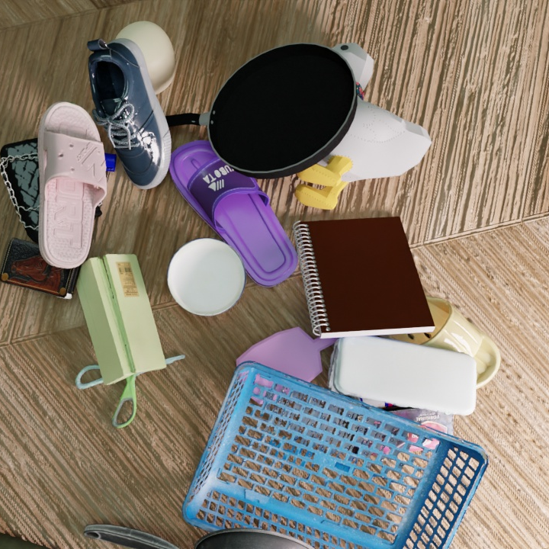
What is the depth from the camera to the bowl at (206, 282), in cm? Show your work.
Edge pixels: (166, 278), (245, 278)
True size across the line of sight ≈ 12.1 cm
Size in the image = 245 - 166 = 79 px
Focal length ≈ 700 px
Depth = focal length · true size / size in the image = 700 · 12.1 / 79 = 107.2 cm
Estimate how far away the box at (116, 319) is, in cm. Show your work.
Edge pixels: (105, 255), (139, 374)
True size across the line of sight ≈ 18.8 cm
Size in the image = √((139 - 105)² + (374 - 255)²) = 124 px
Depth = focal length · true size / size in the image = 700 · 18.8 / 124 = 106.1 cm
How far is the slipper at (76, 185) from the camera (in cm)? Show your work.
Edge pixels: (70, 102), (70, 269)
True size across the line of sight ≈ 23.7 cm
Size in the image = 269 - 102 = 167 px
Depth = focal length · true size / size in the image = 700 · 23.7 / 167 = 99.3 cm
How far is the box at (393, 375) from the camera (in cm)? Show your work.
Edge pixels: (330, 362), (477, 385)
True size across the line of sight ≈ 21.2 cm
Size in the image = √((477 - 330)² + (385 - 362)²) = 149 px
Depth = focal length · true size / size in the image = 700 · 21.2 / 149 = 99.6 cm
